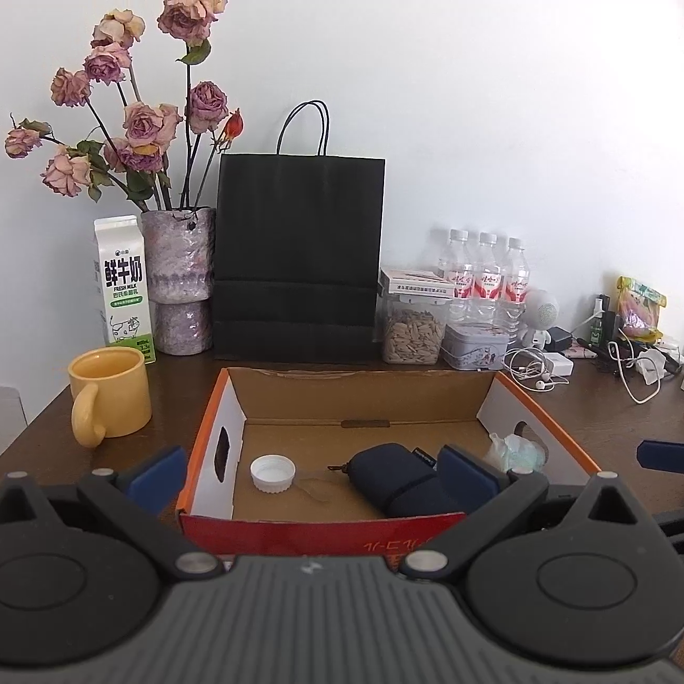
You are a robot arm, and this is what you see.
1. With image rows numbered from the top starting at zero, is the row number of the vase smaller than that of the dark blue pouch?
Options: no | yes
yes
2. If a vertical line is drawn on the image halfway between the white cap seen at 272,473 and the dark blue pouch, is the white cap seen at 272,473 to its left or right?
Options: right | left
left
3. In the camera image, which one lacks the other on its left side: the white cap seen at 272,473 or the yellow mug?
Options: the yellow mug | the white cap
the yellow mug
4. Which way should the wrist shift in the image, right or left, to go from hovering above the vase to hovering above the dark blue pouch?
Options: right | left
right
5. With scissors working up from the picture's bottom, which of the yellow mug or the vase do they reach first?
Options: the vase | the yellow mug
the yellow mug
